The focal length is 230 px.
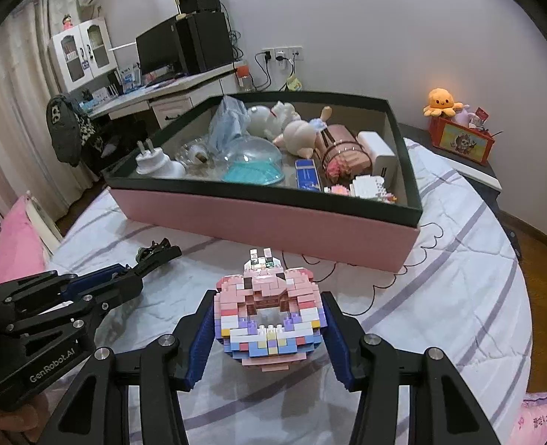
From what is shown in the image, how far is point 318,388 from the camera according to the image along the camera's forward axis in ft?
0.33

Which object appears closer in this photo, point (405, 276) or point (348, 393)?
point (348, 393)

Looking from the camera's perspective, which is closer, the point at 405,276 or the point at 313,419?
the point at 313,419

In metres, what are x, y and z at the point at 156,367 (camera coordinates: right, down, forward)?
(-0.038, 0.046, 0.056)

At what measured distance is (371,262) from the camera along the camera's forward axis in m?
0.15

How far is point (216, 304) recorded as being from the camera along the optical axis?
0.10 metres

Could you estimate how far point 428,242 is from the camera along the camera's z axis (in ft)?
0.52

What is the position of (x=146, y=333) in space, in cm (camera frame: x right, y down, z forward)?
(-9.2, 7.9, 13.3)

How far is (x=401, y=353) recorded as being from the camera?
0.07m

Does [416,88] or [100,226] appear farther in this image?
[416,88]

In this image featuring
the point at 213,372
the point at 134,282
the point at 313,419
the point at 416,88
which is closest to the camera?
the point at 313,419

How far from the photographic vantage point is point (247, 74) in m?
1.13

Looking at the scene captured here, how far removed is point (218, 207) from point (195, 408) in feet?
0.45

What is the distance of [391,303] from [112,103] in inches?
80.69

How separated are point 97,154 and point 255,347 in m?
1.88

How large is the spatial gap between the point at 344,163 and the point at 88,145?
181.0 cm

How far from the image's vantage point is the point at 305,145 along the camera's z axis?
233mm

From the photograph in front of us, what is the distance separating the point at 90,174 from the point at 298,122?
2.54 metres

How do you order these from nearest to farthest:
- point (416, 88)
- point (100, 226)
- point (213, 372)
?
point (213, 372) → point (100, 226) → point (416, 88)

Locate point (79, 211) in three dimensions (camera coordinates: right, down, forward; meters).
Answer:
(-1.845, -0.148, 1.606)

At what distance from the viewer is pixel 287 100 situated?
0.30 meters

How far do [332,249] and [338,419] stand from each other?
0.11 metres

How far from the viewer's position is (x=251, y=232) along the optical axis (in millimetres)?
169
